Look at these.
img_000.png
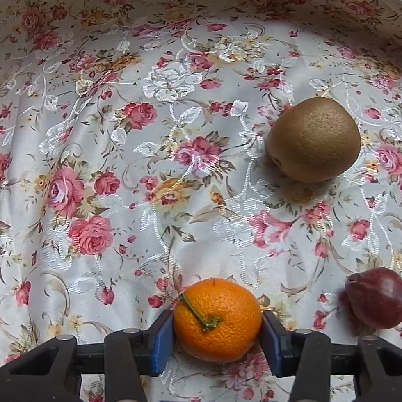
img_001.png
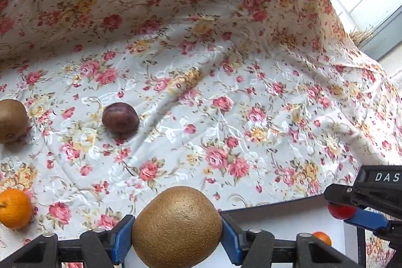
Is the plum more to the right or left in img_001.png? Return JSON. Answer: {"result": "left"}
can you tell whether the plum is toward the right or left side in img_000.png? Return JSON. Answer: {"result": "right"}
